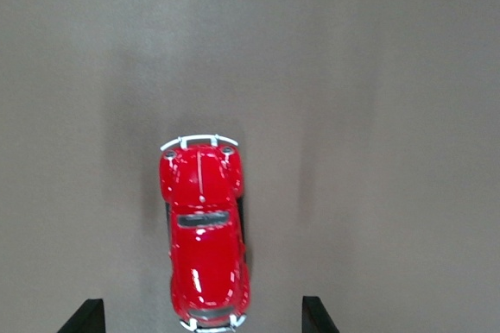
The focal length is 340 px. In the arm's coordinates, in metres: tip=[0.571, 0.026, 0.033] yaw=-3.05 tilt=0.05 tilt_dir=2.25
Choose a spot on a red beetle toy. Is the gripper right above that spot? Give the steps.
Red beetle toy: at (204, 243)
Going straight down, the gripper lands at: (206, 293)
Gap right in the picture ≈ 0.000 m
Gap up in the picture ≈ 0.027 m
Picture right, in the arm's axes = (cos(yaw), sin(yaw)) = (cos(-3.05), sin(-3.05)) = (-0.996, -0.091)
Picture up, in the arm's axes = (-sin(yaw), cos(yaw)) = (0.091, -0.996)
Move = gap right · picture right + gap up · picture up = 0.000 · (-0.996, -0.091) + 0.027 · (0.091, -0.996) = (0.002, -0.027) m
Goal = tip + move = (0.571, 0.026) + (0.002, -0.027) = (0.573, -0.001) m
Length of the move = √(0.002² + (-0.027)²) = 0.027 m
Lined up (within 0.02 m)? 0.027 ≥ 0.02, so no
